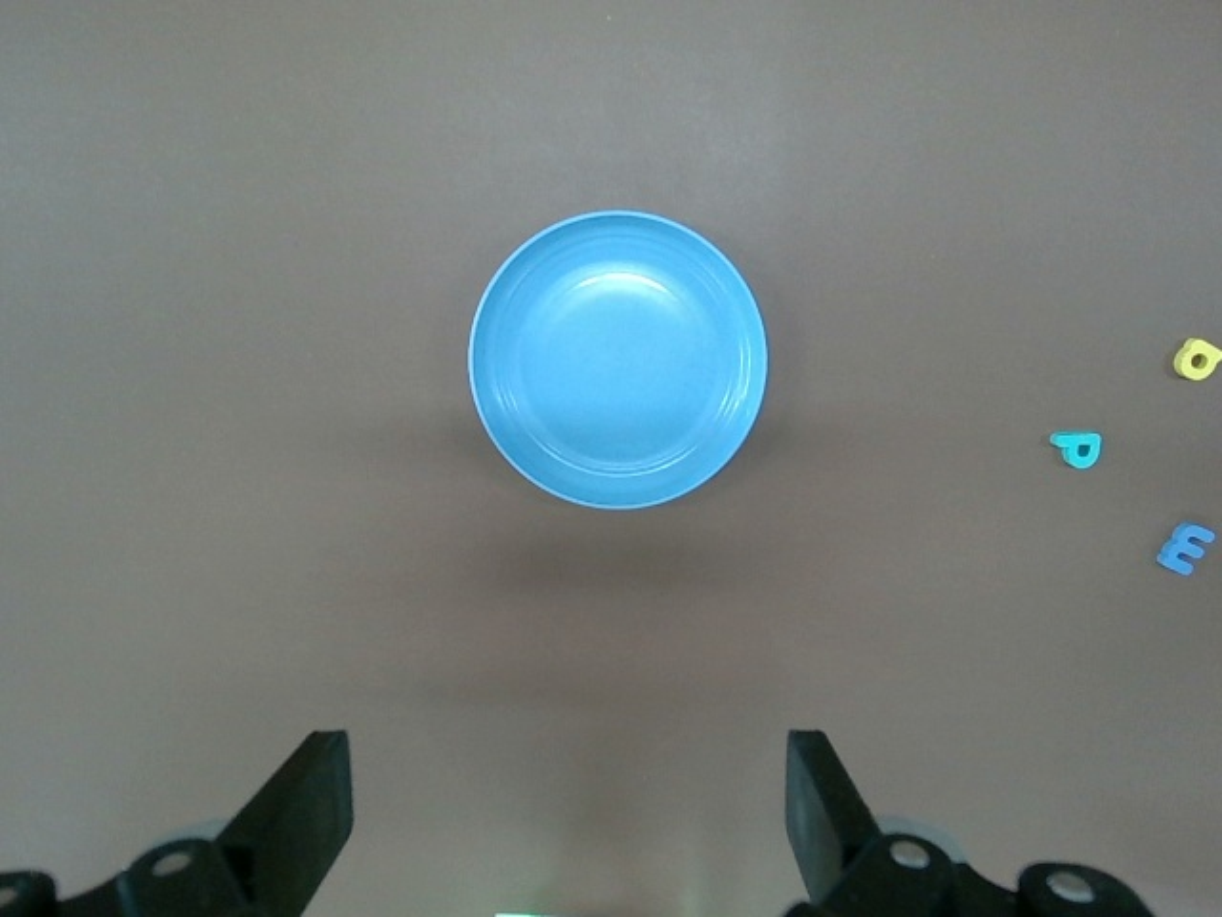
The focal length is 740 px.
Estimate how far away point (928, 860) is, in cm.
10.2
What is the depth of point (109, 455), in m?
0.540
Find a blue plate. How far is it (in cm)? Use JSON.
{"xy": [617, 362], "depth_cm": 51.0}
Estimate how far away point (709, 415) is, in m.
0.514
